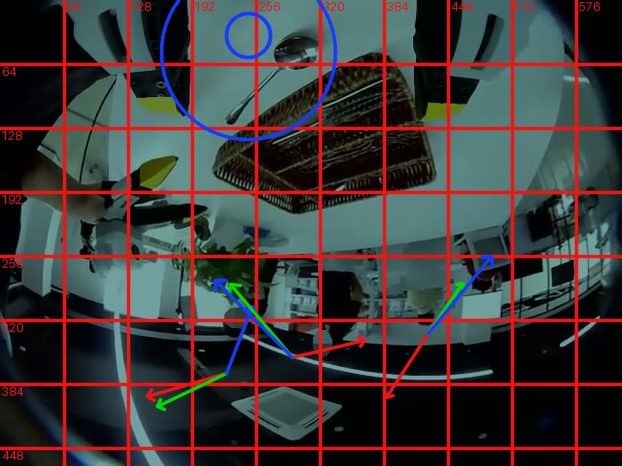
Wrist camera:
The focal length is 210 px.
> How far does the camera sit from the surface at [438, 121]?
24.2 cm
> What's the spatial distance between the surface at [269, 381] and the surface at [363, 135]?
401.1 cm
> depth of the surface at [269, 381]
277.2 cm
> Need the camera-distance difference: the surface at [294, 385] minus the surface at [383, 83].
243.4 cm
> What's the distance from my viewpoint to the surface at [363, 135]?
25.4 cm
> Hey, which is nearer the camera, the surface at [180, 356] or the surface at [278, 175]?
the surface at [278, 175]
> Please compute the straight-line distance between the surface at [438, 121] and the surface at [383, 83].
12.0 cm
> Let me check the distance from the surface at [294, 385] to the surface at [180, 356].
242.1 cm
